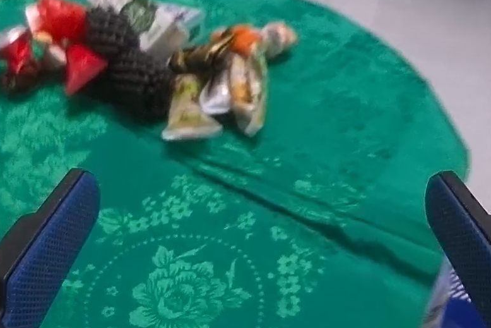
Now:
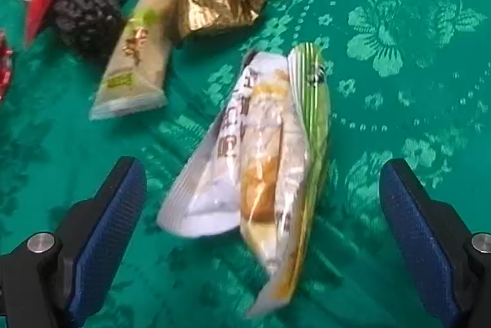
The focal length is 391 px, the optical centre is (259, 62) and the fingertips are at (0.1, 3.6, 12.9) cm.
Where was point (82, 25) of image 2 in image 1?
[153, 80]
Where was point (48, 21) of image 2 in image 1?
[98, 76]
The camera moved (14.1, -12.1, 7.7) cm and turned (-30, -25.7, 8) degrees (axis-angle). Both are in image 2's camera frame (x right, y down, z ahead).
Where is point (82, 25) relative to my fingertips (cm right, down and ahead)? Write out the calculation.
Match in image 1: (153, 80)
Lens distortion: noticeable, but triangulation still works here
Without the rotation = (153, 80) rotated by (30, 25.7, -8) degrees = (321, -138)
Shift in x = 321 - 82 = 239 px
Pixels from centre = 321 - 259 = 62 px
Depth = (focal length · move right - pixels from centre · move ahead) / shift = (391 · 14.1 - 62 · 7.7) / 239 = (5513.1 - 477.4) / 239 = 5035.7 / 239 = 21.1 cm
Right of the camera ≈ -10.3 cm
Down from the camera ≈ -2.2 cm
From the fingertips = (right, down, depth) - fingertips = (-10.3, -2.2, 21.1) - (0.1, 3.6, 12.9) = (-10.4, -5.8, 8.2) cm
Would the fingertips close on that exact spot? no
